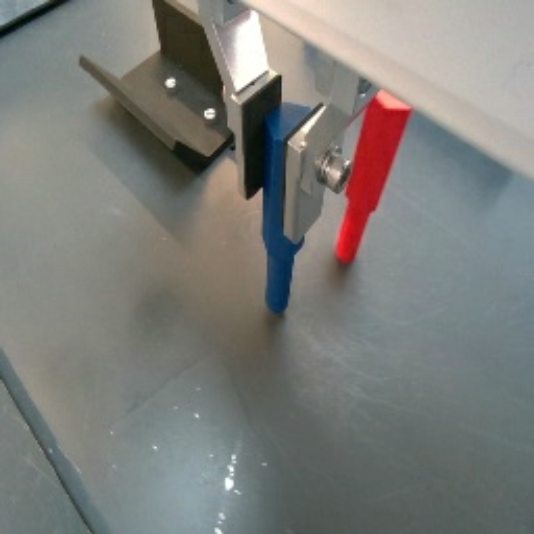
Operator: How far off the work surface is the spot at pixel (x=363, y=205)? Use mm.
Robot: 48 millimetres
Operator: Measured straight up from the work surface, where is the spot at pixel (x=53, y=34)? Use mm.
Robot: 0 millimetres
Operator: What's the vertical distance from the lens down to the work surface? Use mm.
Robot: 194 millimetres
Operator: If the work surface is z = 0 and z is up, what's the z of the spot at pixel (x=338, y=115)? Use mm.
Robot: 121 millimetres
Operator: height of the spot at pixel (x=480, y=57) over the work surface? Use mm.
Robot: 161 millimetres
